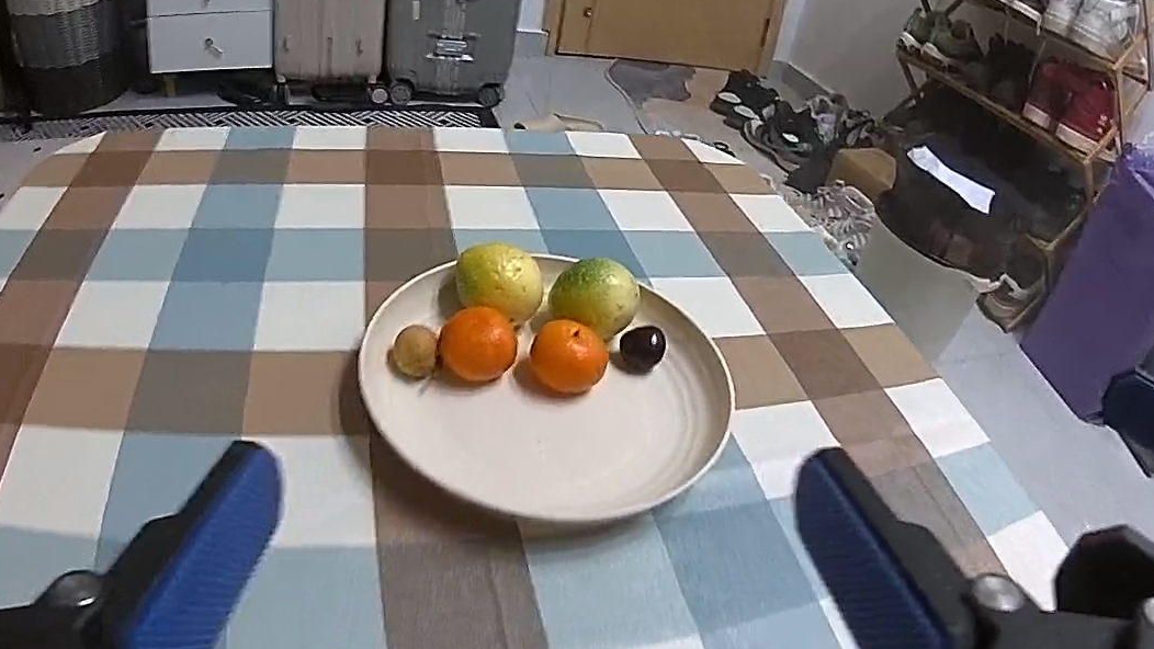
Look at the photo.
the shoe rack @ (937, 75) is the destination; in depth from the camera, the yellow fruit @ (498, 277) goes farther
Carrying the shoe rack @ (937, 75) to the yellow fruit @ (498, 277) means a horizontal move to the left in the frame.
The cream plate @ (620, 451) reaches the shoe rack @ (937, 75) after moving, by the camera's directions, 0.98 metres right, 0.57 metres up and 1.12 metres forward.
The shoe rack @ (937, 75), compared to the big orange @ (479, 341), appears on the right side in the image.
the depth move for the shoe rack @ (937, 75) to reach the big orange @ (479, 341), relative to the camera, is closer
